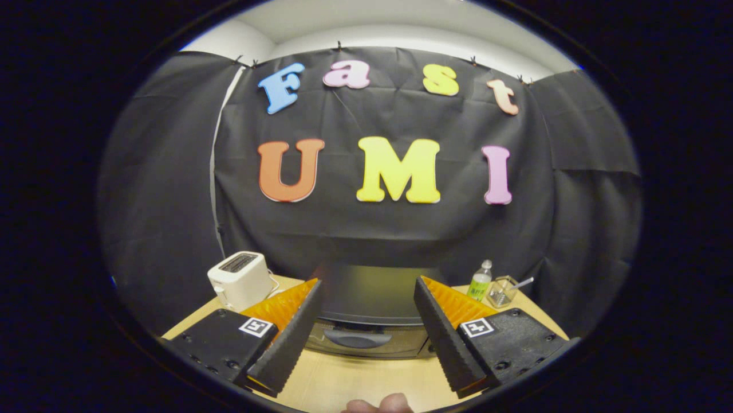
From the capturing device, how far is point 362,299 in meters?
0.32

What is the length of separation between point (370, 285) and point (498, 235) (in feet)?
2.32

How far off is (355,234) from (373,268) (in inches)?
11.01

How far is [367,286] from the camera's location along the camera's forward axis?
1.225 feet

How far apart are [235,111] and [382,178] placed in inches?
34.77

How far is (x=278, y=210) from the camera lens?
2.326 feet

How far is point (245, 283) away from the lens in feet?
1.28

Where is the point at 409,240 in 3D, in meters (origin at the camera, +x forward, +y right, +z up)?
(0.730, 0.154, -0.145)

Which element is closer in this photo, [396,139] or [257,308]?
[257,308]

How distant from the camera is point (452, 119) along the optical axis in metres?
0.70

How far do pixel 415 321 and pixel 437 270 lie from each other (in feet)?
0.75

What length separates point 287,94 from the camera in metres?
0.65

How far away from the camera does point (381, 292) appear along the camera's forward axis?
353 millimetres

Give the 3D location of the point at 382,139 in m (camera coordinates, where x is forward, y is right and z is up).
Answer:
(0.716, 0.043, 0.332)

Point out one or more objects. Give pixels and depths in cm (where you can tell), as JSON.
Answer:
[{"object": "handle", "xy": [356, 338]}, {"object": "toaster oven", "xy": [369, 312], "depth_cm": 28.2}, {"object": "clear glass cup", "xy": [502, 291]}, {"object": "green label", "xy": [480, 281], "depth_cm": 43.2}, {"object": "white pop-up toaster", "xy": [239, 280], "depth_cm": 36.7}, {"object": "table", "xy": [354, 381]}]

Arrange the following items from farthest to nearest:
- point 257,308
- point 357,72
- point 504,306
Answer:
point 357,72 → point 504,306 → point 257,308

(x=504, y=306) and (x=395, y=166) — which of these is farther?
(x=395, y=166)

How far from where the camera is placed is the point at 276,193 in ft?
2.31
